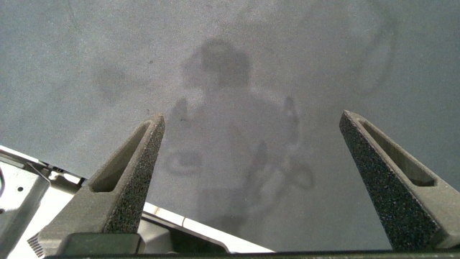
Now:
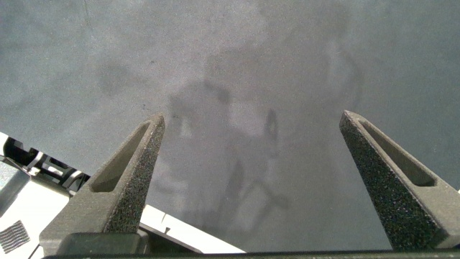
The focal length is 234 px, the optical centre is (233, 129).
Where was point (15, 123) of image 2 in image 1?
[21, 139]
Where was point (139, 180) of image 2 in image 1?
on the gripper
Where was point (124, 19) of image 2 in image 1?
[114, 16]
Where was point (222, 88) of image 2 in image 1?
[231, 84]
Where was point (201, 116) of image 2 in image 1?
[211, 117]
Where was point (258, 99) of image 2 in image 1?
[273, 93]
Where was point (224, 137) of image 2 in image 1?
[238, 137]
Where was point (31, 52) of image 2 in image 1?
[22, 64]
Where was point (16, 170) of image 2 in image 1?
[37, 176]
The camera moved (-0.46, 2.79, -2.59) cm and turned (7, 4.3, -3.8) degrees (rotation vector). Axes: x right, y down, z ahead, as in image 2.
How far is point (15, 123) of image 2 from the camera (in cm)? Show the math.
Same point in image 1: (21, 139)
Lens distortion: small
With the camera's turn undone = (21, 139) rotated by (-7, -4.3, 3.8) degrees = (-17, 154)
Parallax in x = -17 − 15 = -32 px
Pixels from centre = -17 − 233 = -250 px
Depth = (focal length × move right − pixels from centre × move ahead) ÷ parallax = (234 × (-0.46) − (-250) × (-2.59)) ÷ (-32) = (-107.64 − 647.5) ÷ (-32) = -755.14 ÷ (-32) = 23.6 cm
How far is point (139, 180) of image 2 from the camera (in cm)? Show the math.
Same point in image 1: it moves with the camera, so can't triangulate
Estimated depth ≈ 9.1 cm
